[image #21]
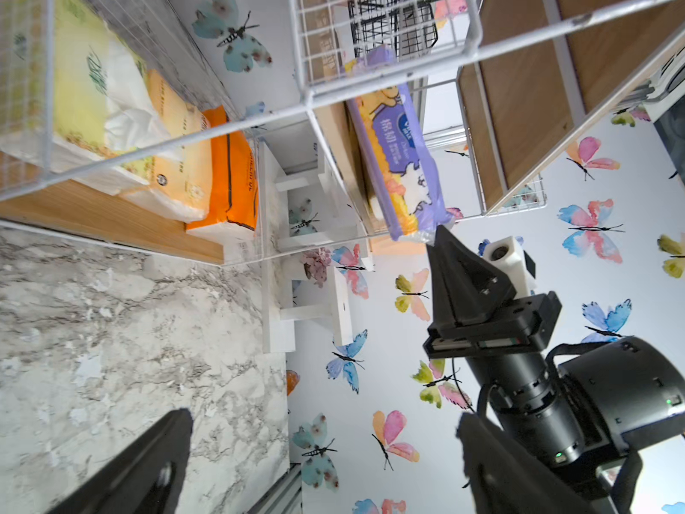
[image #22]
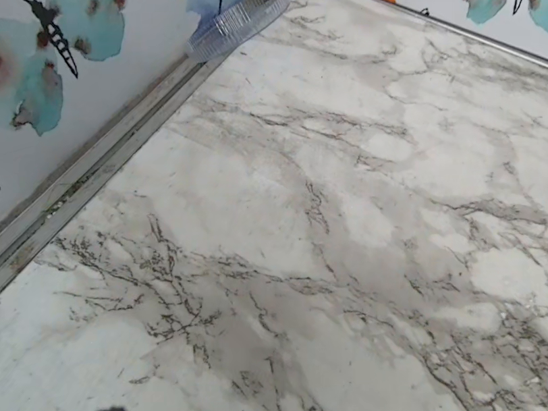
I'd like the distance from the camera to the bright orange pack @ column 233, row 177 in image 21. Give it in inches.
approx. 14.9 inches
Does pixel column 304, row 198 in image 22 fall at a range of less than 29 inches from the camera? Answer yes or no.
yes
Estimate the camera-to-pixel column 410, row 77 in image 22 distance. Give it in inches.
approx. 15.4 inches
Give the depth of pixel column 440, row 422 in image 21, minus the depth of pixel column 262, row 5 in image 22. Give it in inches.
8.2 inches
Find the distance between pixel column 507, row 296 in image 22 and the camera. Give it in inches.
approx. 10.8 inches
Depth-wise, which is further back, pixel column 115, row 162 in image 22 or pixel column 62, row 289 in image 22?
pixel column 115, row 162 in image 22
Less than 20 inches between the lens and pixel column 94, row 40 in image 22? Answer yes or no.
yes
